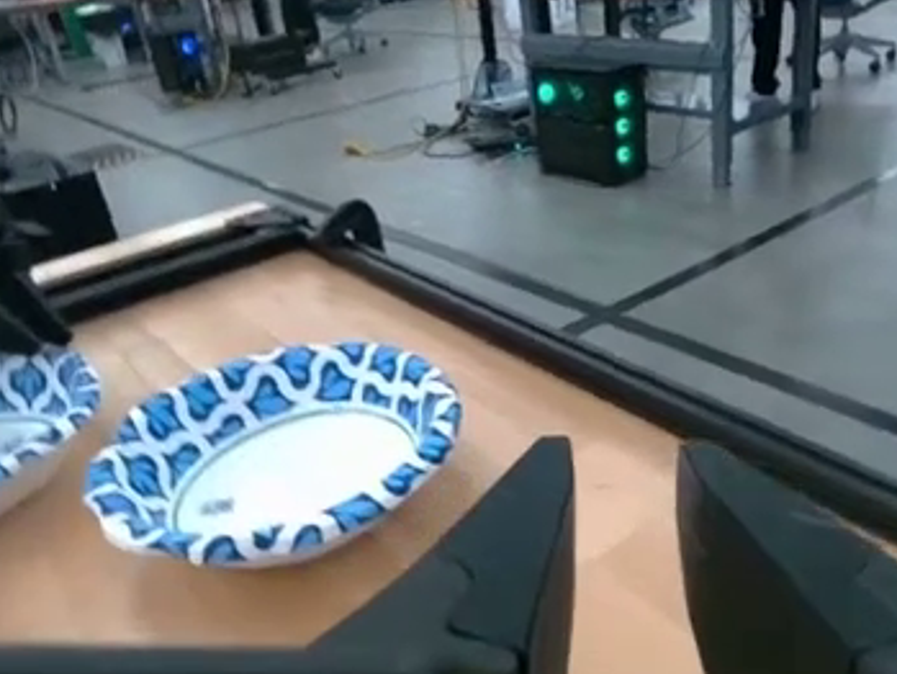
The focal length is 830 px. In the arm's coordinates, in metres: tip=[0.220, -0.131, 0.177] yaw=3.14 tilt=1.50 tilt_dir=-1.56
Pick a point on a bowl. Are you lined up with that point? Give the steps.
Bowl: pixel (271, 456)
Going straight down, the gripper lands: below the picture
Error right in the picture ≈ -0.177 m
Error up in the picture ≈ 0.308 m
Picture right, in the arm's axes = (cos(yaw), sin(yaw)) = (cos(3.14), sin(3.14)) = (-1.000, 0.002)
Picture up, in the arm's axes = (-sin(yaw), cos(yaw)) = (-0.002, -1.000)
Move = error right × picture right + error up × picture up = -0.177 × (-1.000, 0.002) + 0.308 × (-0.002, -1.000) = (0.176, -0.308) m
New position = tip + move = (0.220, -0.131) + (0.176, -0.308) = (0.396, -0.439) m
Length of the move = √(0.176² + (-0.308)²) = 0.355 m
Lined up (within 0.02 m)? 0.355 ≥ 0.02, so no
